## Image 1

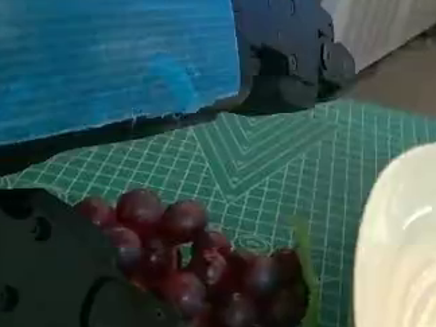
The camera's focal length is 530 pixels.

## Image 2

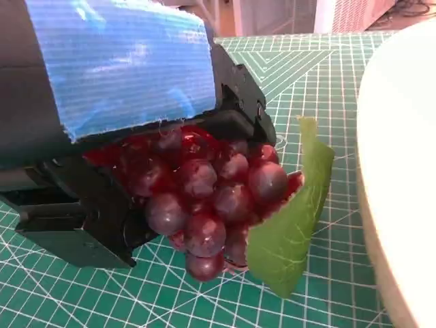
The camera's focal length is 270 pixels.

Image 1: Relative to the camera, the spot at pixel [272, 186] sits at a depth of 32 cm.
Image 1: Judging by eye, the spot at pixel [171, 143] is 35 cm from the camera.
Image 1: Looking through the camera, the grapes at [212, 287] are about 20 cm away.
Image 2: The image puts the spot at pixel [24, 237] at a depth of 16 cm.
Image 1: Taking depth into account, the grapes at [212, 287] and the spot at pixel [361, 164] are 19 cm apart.
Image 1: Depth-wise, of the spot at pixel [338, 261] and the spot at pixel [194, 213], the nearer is the spot at pixel [194, 213].
